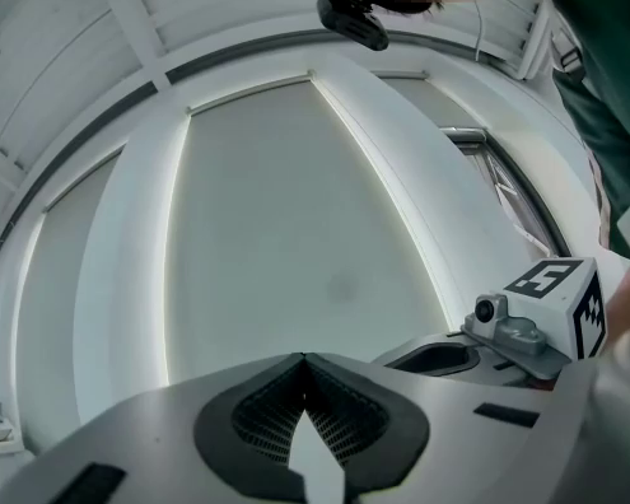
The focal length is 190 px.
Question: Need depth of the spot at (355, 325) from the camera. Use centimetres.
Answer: about 43.4 centimetres

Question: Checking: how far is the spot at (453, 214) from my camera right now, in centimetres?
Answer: about 35.9 centimetres

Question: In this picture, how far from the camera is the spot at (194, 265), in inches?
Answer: about 20.6 inches

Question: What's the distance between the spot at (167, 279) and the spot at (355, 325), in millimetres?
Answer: about 581 millimetres

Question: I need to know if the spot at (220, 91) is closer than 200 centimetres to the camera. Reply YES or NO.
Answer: YES

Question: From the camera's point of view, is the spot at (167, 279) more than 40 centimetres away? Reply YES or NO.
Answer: YES

